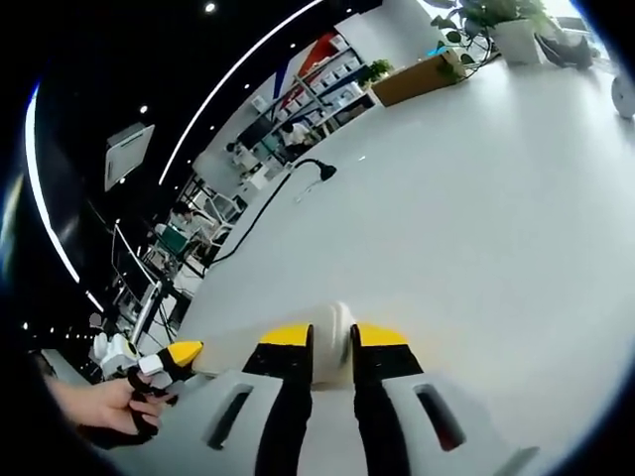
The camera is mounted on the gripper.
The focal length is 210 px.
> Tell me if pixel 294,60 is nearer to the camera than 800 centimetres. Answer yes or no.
Yes
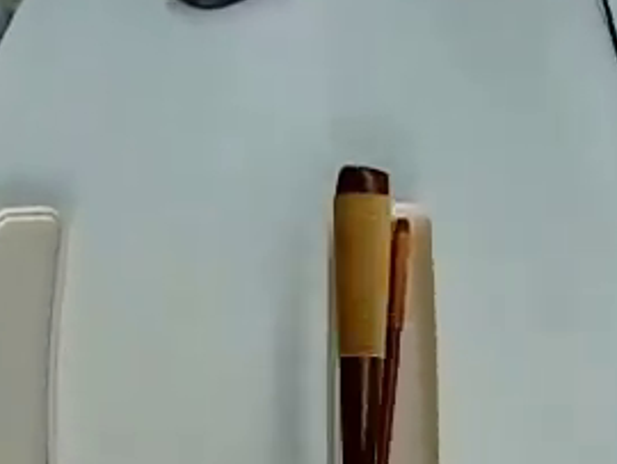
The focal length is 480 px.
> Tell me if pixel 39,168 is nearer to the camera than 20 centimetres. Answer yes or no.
No
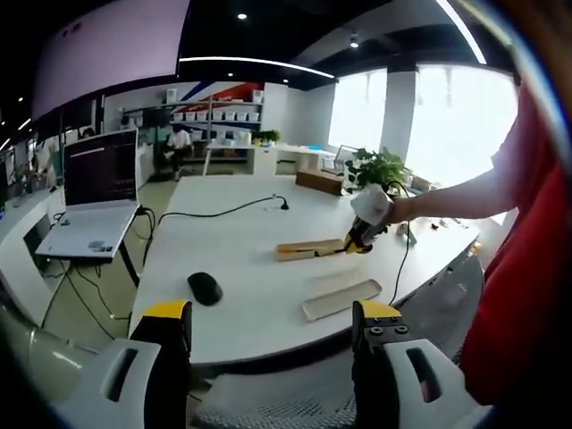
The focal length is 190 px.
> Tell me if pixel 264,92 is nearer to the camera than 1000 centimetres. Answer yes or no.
Yes
